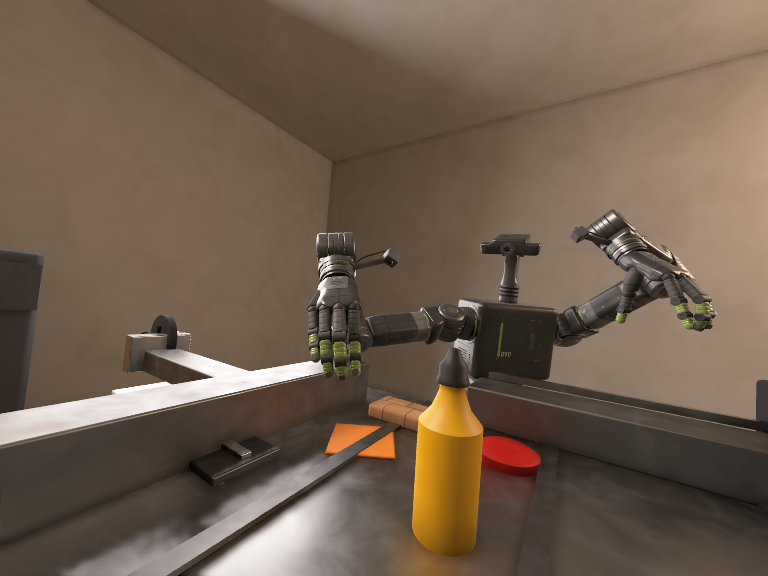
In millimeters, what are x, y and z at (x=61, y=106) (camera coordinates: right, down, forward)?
(-2479, -1395, 2250)

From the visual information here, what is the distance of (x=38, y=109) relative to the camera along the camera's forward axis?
7.068 ft

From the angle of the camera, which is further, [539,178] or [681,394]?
[539,178]

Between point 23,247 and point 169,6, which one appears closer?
point 23,247

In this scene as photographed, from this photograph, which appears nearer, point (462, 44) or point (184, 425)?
point (184, 425)

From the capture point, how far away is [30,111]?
212.3cm

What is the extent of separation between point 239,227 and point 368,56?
2258 mm

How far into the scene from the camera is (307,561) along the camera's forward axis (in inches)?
10.56

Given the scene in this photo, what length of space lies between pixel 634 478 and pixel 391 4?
9.819ft

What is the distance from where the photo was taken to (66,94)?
2269 mm

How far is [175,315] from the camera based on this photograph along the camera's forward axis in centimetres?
295.5

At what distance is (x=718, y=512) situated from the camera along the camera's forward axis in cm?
38.7

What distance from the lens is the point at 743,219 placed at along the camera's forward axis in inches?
90.69

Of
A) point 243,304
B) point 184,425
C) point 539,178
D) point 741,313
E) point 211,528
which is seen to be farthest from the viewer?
point 243,304

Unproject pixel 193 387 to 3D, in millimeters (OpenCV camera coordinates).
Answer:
(-292, 153, 449)

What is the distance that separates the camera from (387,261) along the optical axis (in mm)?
537

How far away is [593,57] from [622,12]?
0.39 m

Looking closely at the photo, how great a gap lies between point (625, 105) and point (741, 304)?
198.1 cm

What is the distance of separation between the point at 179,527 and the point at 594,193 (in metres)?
3.59

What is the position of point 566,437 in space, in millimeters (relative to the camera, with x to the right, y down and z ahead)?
(328, 268, 526)

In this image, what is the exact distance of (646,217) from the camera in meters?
2.62

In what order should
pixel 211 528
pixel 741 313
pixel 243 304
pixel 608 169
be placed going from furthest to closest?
1. pixel 243 304
2. pixel 608 169
3. pixel 741 313
4. pixel 211 528

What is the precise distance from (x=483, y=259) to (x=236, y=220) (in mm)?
2919
